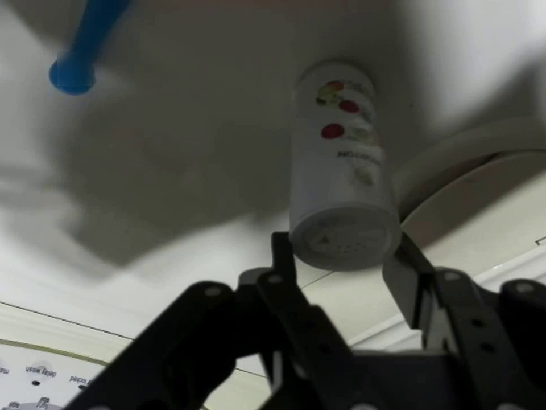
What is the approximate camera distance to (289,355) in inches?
3.68

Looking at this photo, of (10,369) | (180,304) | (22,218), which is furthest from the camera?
(10,369)

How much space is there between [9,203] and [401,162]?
238mm

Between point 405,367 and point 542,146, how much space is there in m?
0.205

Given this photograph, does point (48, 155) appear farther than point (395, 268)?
Yes

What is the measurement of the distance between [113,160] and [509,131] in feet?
0.723

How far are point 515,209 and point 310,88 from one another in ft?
0.574

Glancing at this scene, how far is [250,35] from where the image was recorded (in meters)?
0.186

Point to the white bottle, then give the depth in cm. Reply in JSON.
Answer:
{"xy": [336, 176], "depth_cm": 14.8}

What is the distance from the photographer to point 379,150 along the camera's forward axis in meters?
0.163

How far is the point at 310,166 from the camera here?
6.23 inches

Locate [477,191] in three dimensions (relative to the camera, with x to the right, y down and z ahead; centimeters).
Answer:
(12.7, -0.9, 26.2)

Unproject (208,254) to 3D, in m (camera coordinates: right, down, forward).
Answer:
(-0.047, 0.036, 0.300)

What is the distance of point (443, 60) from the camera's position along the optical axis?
20.0 centimetres

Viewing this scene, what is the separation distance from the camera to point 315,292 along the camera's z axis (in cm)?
33.4

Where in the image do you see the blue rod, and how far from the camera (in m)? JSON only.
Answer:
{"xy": [85, 52], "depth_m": 0.182}

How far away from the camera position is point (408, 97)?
0.700 feet

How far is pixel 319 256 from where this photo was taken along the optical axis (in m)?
0.157

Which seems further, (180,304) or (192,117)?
(192,117)
